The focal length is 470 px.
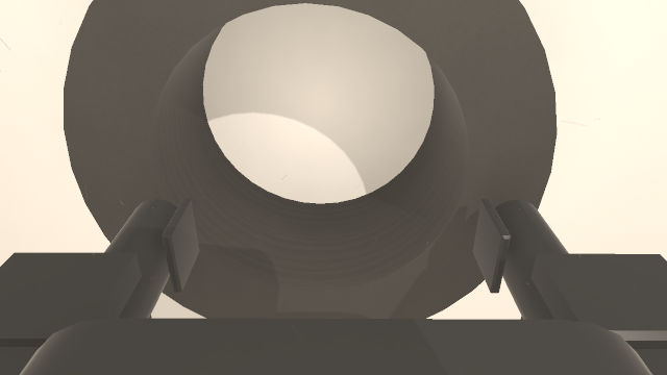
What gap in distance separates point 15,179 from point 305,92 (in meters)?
0.11

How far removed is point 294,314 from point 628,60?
12.9 cm

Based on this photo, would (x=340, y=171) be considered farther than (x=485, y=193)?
Yes

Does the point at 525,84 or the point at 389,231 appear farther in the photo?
the point at 389,231

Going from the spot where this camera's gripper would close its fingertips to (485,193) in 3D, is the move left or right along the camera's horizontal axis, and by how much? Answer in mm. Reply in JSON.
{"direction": "right", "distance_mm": 37}

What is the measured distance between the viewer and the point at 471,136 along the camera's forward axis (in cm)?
10.9

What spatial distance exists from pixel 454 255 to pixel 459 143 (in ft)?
0.10

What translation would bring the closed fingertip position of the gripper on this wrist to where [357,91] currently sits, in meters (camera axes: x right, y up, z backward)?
(0.007, 0.040, -0.040)

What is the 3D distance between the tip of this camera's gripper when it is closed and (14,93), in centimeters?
12.1

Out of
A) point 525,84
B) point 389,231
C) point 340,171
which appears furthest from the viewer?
point 340,171

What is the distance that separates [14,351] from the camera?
0.226 ft

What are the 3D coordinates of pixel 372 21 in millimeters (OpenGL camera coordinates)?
(12, 50, -143)

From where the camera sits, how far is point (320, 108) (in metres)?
0.16

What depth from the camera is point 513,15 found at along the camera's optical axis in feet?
0.32

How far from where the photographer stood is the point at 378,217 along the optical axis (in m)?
0.16

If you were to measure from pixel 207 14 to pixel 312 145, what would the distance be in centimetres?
7.2

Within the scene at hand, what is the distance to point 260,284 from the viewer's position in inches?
5.19

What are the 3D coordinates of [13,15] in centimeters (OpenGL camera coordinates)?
(-9.8, 5.3, -14.4)

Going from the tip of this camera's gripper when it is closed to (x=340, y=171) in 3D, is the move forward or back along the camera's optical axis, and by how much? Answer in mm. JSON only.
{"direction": "forward", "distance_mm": 54}

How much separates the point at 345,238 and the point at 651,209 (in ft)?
0.38

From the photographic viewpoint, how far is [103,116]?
10.8 cm

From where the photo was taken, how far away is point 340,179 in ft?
0.56

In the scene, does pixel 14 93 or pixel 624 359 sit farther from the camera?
pixel 14 93

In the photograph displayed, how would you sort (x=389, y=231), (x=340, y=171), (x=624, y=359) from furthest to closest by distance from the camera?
(x=340, y=171)
(x=389, y=231)
(x=624, y=359)

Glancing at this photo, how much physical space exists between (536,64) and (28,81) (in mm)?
152

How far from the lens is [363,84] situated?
153 millimetres

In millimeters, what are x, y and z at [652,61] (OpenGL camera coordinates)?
(100, 39, -148)
